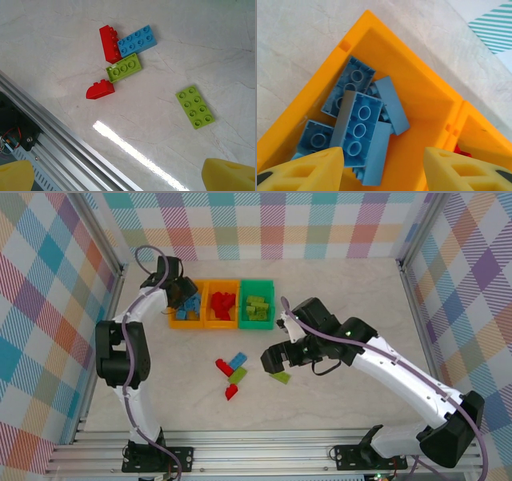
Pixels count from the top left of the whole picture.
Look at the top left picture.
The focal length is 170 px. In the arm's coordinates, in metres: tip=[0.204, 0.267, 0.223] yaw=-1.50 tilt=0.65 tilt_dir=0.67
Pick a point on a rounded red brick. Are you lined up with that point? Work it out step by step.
Rounded red brick: pixel (100, 89)
Going straight down, the gripper lands at: (166, 131)
Gap right in the picture ≈ -0.109 m
Gap up in the picture ≈ 0.076 m
Picture right, in the arm's axes = (cos(yaw), sin(yaw)) = (cos(-1.50), sin(-1.50)) = (0.071, -0.997)
Picture up, in the arm's axes = (-sin(yaw), cos(yaw)) = (0.997, 0.071)
Move = gap right * picture right + gap up * picture up = -0.109 * (0.071, -0.997) + 0.076 * (0.997, 0.071) = (0.068, 0.114) m
Goal = tip + move = (0.204, 0.267) + (0.068, 0.114) = (0.272, 0.381) m
Length of the move = sqrt(0.068^2 + 0.114^2) = 0.133 m
Lined up (within 0.02 m)? 0.133 >= 0.02, so no
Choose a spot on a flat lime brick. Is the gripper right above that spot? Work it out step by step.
Flat lime brick: pixel (195, 107)
Going straight down, the gripper lands at: (166, 131)
Gap right in the picture ≈ 0.047 m
Gap up in the picture ≈ 0.040 m
Picture right, in the arm's axes = (cos(yaw), sin(yaw)) = (cos(-1.50), sin(-1.50)) = (0.071, -0.997)
Picture up, in the arm's axes = (-sin(yaw), cos(yaw)) = (0.997, 0.071)
Move = gap right * picture right + gap up * picture up = 0.047 * (0.071, -0.997) + 0.040 * (0.997, 0.071) = (0.043, -0.044) m
Goal = tip + move = (0.204, 0.267) + (0.043, -0.044) = (0.247, 0.223) m
Length of the move = sqrt(0.043^2 + (-0.044)^2) = 0.062 m
Lined up (within 0.02 m)? 0.062 >= 0.02, so no
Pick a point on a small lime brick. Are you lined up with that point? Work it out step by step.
Small lime brick: pixel (124, 69)
Going straight down, the gripper lands at: (166, 131)
Gap right in the picture ≈ -0.070 m
Gap up in the picture ≈ 0.114 m
Picture right, in the arm's axes = (cos(yaw), sin(yaw)) = (cos(-1.50), sin(-1.50)) = (0.071, -0.997)
Picture up, in the arm's axes = (-sin(yaw), cos(yaw)) = (0.997, 0.071)
Move = gap right * picture right + gap up * picture up = -0.070 * (0.071, -0.997) + 0.114 * (0.997, 0.071) = (0.109, 0.078) m
Goal = tip + move = (0.204, 0.267) + (0.109, 0.078) = (0.313, 0.345) m
Length of the move = sqrt(0.109^2 + 0.078^2) = 0.134 m
Lined up (within 0.02 m)? 0.134 >= 0.02, so no
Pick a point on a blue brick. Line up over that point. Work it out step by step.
Blue brick: pixel (137, 41)
Going straight down, the gripper lands at: (166, 131)
Gap right in the picture ≈ -0.041 m
Gap up in the picture ≈ 0.155 m
Picture right, in the arm's axes = (cos(yaw), sin(yaw)) = (cos(-1.50), sin(-1.50)) = (0.071, -0.997)
Picture up, in the arm's axes = (-sin(yaw), cos(yaw)) = (0.997, 0.071)
Move = gap right * picture right + gap up * picture up = -0.041 * (0.071, -0.997) + 0.155 * (0.997, 0.071) = (0.152, 0.052) m
Goal = tip + move = (0.204, 0.267) + (0.152, 0.052) = (0.356, 0.319) m
Length of the move = sqrt(0.152^2 + 0.052^2) = 0.161 m
Lined up before moving (within 0.02 m)? 0.161 >= 0.02, so no
